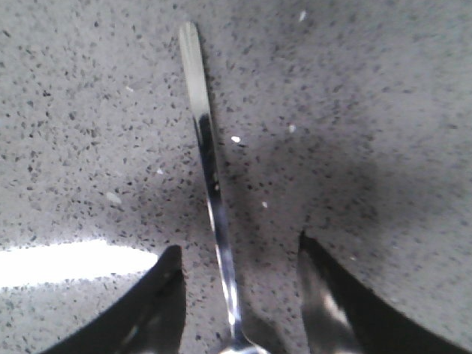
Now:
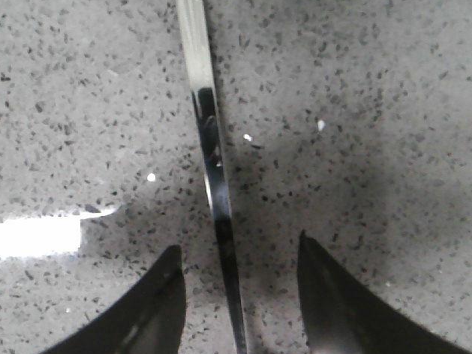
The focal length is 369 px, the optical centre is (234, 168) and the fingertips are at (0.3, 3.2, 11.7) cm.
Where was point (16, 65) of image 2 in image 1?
[55, 84]
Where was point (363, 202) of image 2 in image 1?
[329, 189]
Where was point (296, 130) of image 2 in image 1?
[273, 133]
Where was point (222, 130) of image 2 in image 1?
[214, 133]
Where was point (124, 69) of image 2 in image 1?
[139, 86]
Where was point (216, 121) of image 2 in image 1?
[210, 128]
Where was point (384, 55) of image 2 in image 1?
[338, 74]
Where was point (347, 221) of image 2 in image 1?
[316, 205]
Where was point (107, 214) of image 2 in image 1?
[124, 201]
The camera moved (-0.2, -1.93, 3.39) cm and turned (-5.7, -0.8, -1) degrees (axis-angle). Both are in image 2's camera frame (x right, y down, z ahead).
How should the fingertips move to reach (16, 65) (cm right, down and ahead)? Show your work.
In image 1: (55, 84)
Lens distortion: small
Without the rotation = (55, 84) rotated by (5.7, 0.8, 1) degrees = (58, 42)
Shift in x = 58 − 16 = 42 px
Pixels from centre = 58 − 234 = -176 px
Depth = (focal length × move right − pixels from centre × move ahead) ÷ shift = (369 × (-0.2) − (-176) × 3.39) ÷ 42 = (-73.8 − (-596.64)) ÷ 42 = 522.84 ÷ 42 = 12.4 cm
Right of the camera = (x − centre x) × depth ÷ focal length = (16 − 234) × 12.4 ÷ 369 = -7.3 cm
Down from the camera = (y − centre y) × depth ÷ focal length = (65 − 168) × 12.4 ÷ 369 = -3.5 cm
From the fingertips = (right, down, depth) − fingertips = (-7.3, -3.5, 12.4) − (0.3, 3.2, 11.7) = (-7.6, -6.7, 0.7) cm
If I closed now, would that point be between the fingertips? no
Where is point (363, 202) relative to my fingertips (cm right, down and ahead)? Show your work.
In image 1: (329, 189)
Lens distortion: small
Without the rotation = (329, 189) rotated by (5.7, 0.8, 1) degrees = (334, 154)
Shift in y = 154 − 202 = -48 px
Pixels from centre = 154 − 168 = -14 px
Depth = (focal length × move down − pixels from centre × move ahead) ÷ shift = (369 × (-1.93) − (-14) × 3.39) ÷ (-48) = (-712.17 − (-47.46)) ÷ (-48) = -664.71 ÷ (-48) = 13.8 cm
Right of the camera = (x − centre x) × depth ÷ focal length = (363 − 234) × 13.8 ÷ 369 = 4.8 cm
Down from the camera = (y − centre y) × depth ÷ focal length = (202 − 168) × 13.8 ÷ 369 = 1.3 cm
From the fingertips = (right, down, depth) − fingertips = (4.8, 1.3, 13.8) − (0.3, 3.2, 11.7) = (4.5, -1.9, 2.1) cm
If I closed now, would that point be between the fingertips? no
